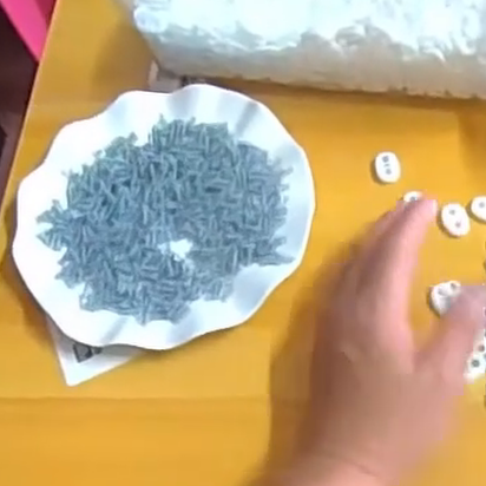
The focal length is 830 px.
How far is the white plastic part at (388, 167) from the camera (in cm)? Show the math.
Opposite edges: (386, 151), (386, 183)
Real span: about 2.2 cm
Apparent span = 183 - 151 = 32 px
Distance = focal length * real span / apparent span = 830 * 2.2 / 32 = 57.1 cm
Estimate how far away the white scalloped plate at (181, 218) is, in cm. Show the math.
Opposite edges: (15, 216), (314, 216)
Real span: about 19.0 cm
Apparent span = 314 - 15 = 299 px
Distance = focal length * real span / apparent span = 830 * 19.0 / 299 = 52.7 cm
